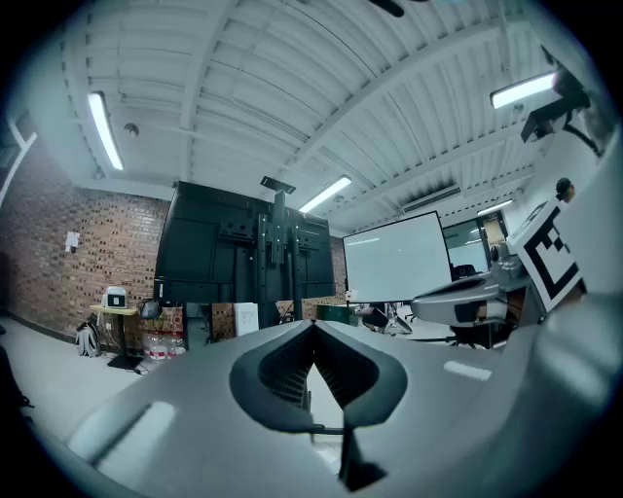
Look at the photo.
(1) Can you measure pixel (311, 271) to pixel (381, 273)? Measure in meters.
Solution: approximately 0.95 m
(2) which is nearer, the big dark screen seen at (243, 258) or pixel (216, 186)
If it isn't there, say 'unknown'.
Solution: the big dark screen seen at (243, 258)
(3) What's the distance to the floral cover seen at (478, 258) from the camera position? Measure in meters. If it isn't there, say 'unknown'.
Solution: unknown
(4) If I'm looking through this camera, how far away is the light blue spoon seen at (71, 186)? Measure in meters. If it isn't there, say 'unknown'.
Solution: unknown
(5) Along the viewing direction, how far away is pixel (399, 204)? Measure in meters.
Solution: approximately 3.36 m
